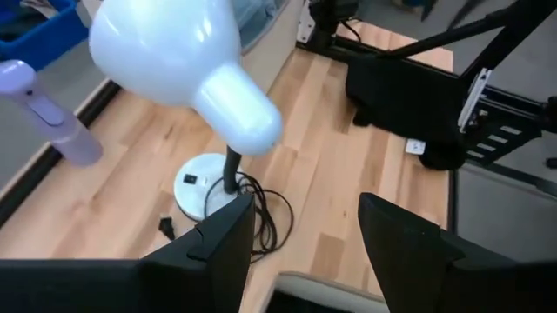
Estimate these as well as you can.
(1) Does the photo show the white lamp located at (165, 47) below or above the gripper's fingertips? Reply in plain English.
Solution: In the photo, the white lamp located at (165, 47) is above the gripper's fingertips.
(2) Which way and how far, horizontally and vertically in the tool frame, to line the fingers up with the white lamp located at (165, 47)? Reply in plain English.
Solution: Aligning the claw with the white lamp located at (165, 47) in the end effector's frame takes 9.6 cm left and 6.3 cm up.
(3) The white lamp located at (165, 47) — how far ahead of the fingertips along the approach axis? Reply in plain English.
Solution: The approach-axis offset between the TCP and the white lamp located at (165, 47) is 12.7 cm.
